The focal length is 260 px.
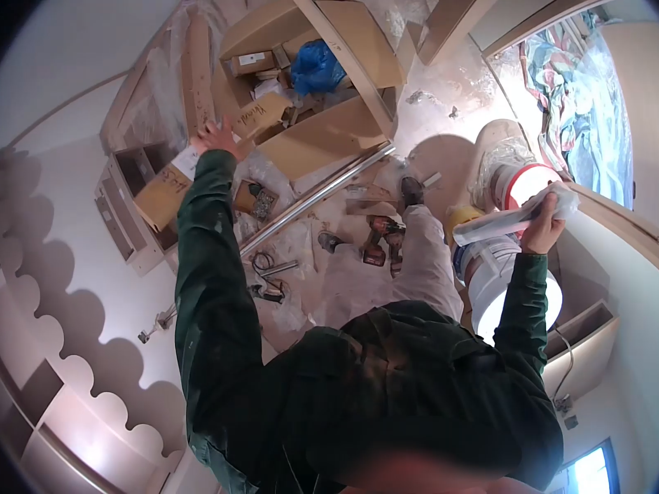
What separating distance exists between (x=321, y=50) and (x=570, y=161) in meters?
1.226

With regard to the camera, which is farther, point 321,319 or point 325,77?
point 325,77

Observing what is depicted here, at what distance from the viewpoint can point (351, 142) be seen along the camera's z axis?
0.953 meters

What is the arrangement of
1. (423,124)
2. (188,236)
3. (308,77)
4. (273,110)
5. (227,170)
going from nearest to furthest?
1. (188,236)
2. (227,170)
3. (273,110)
4. (308,77)
5. (423,124)

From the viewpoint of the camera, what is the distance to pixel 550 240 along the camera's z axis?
29.7 cm

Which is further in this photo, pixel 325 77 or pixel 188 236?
pixel 325 77

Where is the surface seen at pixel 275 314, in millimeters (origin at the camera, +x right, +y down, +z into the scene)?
(-353, 437, 1589)

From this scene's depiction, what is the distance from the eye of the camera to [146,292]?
110.4cm

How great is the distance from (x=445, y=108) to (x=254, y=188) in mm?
1023

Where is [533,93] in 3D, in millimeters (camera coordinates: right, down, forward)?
(914, -710, 706)

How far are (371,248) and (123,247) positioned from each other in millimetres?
1285

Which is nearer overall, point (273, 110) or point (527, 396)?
point (527, 396)

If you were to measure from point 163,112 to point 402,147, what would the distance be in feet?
4.420

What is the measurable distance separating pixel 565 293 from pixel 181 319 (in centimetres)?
184.1

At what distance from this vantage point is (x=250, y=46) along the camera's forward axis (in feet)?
2.690

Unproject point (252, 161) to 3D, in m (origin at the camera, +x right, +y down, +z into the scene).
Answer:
(-0.397, -0.435, 1.202)

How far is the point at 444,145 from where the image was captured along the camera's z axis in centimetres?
101.2

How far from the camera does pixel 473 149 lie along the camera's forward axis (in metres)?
0.971

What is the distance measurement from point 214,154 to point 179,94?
1072 mm

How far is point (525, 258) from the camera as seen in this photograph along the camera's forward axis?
1.129 ft

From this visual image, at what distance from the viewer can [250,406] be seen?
21.3 cm

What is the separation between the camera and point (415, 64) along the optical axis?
2.796ft

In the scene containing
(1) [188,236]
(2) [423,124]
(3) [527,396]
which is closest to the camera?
(3) [527,396]
